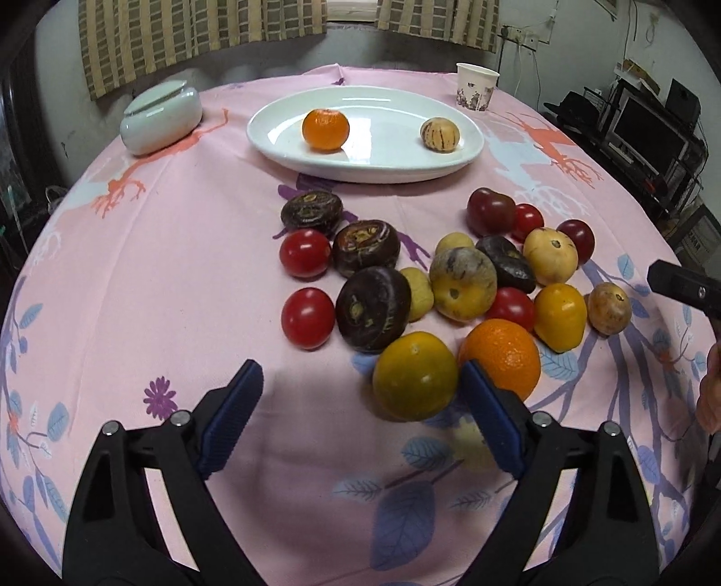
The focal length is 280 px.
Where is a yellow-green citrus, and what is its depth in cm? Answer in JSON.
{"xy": [415, 375], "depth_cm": 10.5}
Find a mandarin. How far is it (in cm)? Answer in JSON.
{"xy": [325, 129], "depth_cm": 22.5}
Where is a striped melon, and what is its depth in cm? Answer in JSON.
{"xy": [440, 134], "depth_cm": 24.2}
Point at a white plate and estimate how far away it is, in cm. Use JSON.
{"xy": [280, 134], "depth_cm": 27.0}
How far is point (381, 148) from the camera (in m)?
0.260
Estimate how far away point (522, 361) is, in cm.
10.5
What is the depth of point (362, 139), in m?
0.273
